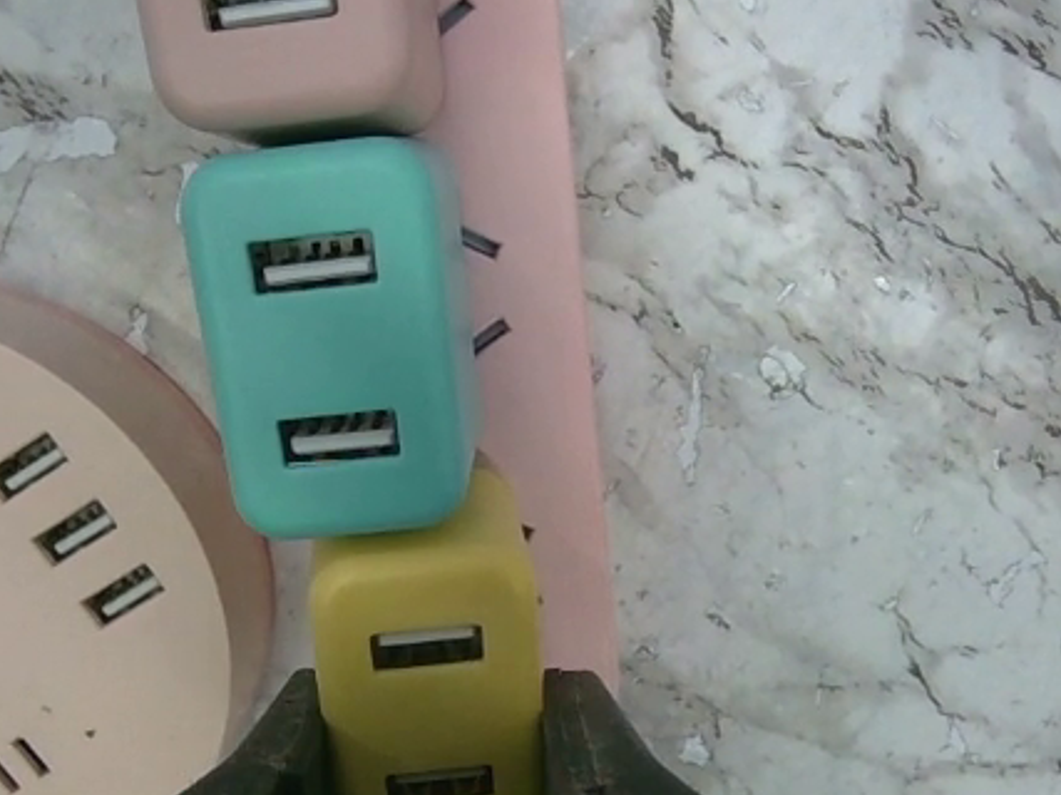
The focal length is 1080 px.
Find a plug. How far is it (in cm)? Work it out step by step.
Location: (321, 222)
Edges: (311, 145), (357, 532)
Size in the image = √((357 − 311)² + (532 − 145)²) = 390 px
Physical size ≈ 3.9 cm
Distance from the camera = focal length × physical size ÷ size in the image = 1080 × 3.9 ÷ 390 = 10.8 cm
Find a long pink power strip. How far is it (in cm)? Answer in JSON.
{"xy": [505, 140], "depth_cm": 14.5}
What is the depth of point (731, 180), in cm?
17.3
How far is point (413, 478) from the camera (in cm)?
11.4
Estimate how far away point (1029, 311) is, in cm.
18.0
